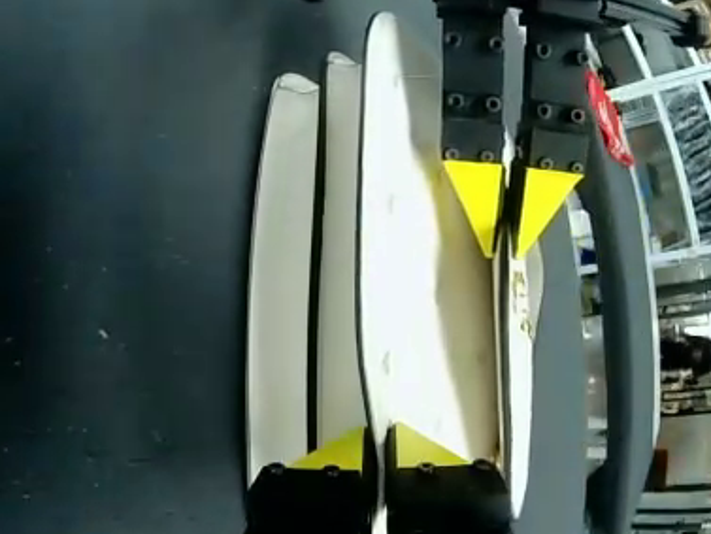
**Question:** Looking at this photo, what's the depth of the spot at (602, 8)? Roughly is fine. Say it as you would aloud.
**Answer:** nine centimetres

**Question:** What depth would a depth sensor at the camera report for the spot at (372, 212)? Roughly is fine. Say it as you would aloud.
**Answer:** eleven centimetres

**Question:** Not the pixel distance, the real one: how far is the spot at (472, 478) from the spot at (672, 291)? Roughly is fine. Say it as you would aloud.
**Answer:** three hundred fifteen centimetres

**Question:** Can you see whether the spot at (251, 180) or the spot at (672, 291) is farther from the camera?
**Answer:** the spot at (672, 291)

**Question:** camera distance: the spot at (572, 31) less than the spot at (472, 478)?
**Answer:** no

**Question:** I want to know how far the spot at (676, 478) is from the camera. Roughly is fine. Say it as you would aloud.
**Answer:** two hundred ninety-six centimetres

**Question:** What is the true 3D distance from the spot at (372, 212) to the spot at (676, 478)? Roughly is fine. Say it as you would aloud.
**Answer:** five hundred twenty-one centimetres

